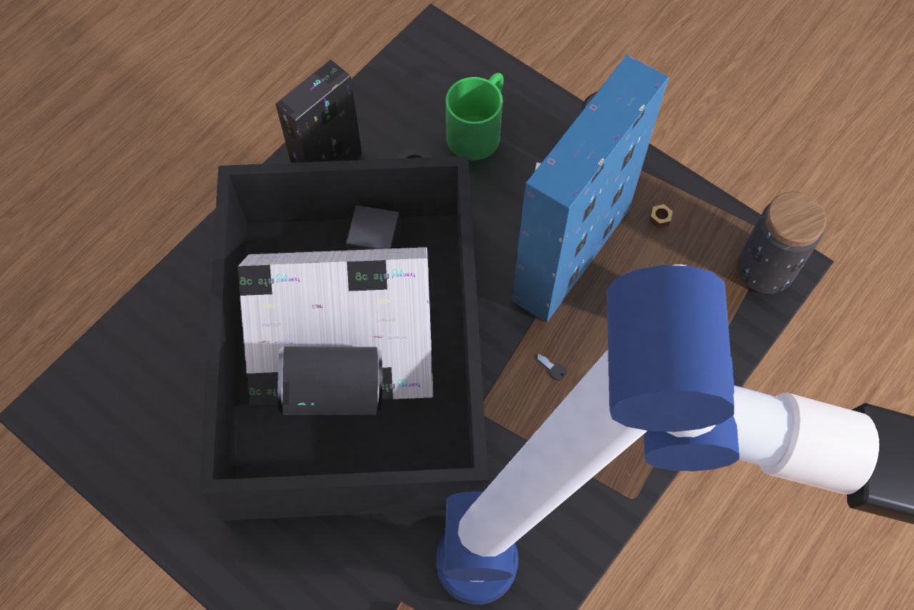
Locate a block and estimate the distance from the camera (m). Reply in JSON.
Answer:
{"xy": [373, 229], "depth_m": 1.275}

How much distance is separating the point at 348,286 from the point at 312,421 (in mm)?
184

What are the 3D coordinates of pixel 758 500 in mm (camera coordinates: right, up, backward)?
(596, -386, -2046)

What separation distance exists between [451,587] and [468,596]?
2.1cm

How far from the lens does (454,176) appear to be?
4.143ft

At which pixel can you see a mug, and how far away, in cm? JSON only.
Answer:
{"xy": [474, 107], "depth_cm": 139.7}

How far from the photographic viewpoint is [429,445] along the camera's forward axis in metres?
1.22

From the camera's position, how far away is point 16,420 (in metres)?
1.23

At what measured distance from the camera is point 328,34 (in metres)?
2.54

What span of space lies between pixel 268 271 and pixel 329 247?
193mm

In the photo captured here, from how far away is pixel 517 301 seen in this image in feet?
4.23

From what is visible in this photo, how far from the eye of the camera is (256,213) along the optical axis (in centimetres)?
132.2

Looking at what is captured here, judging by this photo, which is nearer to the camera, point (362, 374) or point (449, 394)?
point (362, 374)

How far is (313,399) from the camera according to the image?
3.593 feet

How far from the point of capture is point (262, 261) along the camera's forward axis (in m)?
1.16

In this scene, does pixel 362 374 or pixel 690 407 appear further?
pixel 362 374

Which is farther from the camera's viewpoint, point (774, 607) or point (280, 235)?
point (774, 607)

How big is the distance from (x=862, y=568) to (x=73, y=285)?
5.644 feet

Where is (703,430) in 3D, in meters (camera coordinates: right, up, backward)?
(0.171, -0.087, -0.717)
